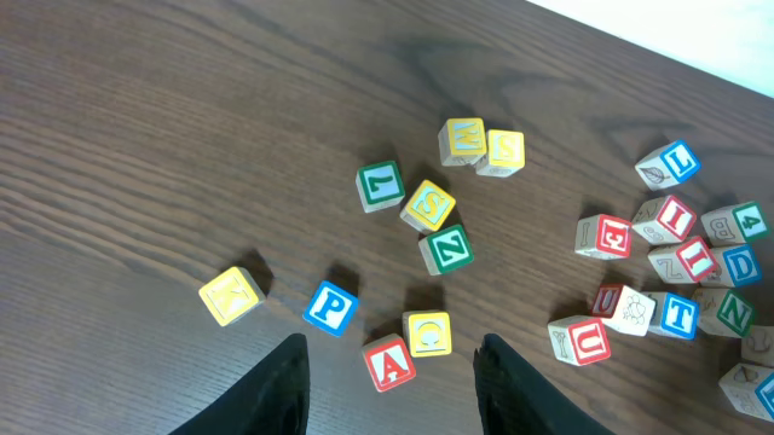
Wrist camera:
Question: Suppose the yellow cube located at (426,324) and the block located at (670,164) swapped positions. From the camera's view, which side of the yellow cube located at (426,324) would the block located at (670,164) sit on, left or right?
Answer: left

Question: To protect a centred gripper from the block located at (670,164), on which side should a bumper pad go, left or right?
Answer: right

